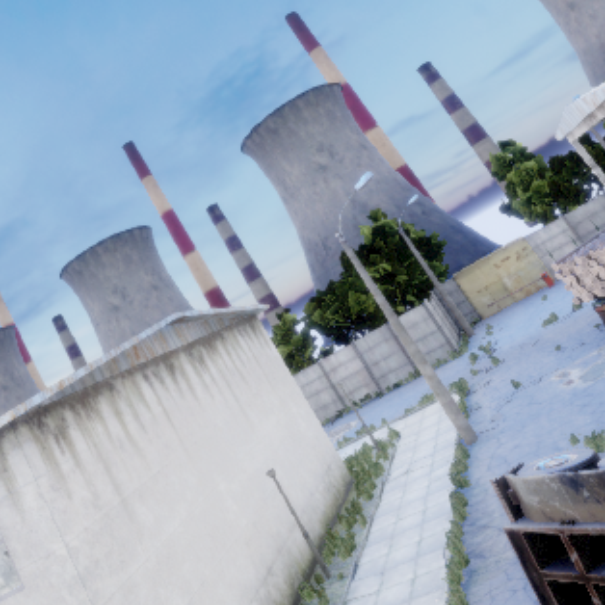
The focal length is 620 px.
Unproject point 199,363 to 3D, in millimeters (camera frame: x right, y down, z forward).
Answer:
(-3655, 2005, 21417)

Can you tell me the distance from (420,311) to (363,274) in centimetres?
1907

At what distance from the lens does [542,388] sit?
26.7 meters

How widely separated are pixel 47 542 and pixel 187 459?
562cm

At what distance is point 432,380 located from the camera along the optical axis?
982 inches

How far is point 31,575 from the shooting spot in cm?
1294

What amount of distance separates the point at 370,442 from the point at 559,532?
2277cm

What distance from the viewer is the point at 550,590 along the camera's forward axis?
11360 millimetres

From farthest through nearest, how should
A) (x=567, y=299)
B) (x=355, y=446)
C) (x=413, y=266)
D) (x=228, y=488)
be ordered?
(x=413, y=266) > (x=567, y=299) > (x=355, y=446) > (x=228, y=488)

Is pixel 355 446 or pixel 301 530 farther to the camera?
pixel 355 446

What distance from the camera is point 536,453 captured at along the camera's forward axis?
20.9 metres

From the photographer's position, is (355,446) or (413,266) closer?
(355,446)

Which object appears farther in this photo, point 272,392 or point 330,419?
point 330,419

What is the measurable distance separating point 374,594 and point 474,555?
2.78m

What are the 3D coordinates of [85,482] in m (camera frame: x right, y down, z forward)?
(-4.92, 3.98, 13.96)

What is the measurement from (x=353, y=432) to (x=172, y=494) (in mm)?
22004

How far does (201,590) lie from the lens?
1588 centimetres

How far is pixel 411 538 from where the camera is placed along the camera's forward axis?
1983 centimetres

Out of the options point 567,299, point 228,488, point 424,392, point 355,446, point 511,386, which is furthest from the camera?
point 567,299

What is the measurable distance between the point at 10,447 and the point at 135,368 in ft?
17.6

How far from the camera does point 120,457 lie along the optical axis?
50.6 ft

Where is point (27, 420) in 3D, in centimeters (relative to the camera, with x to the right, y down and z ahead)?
(-603, 258, 1318)

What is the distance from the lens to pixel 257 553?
18.9 metres
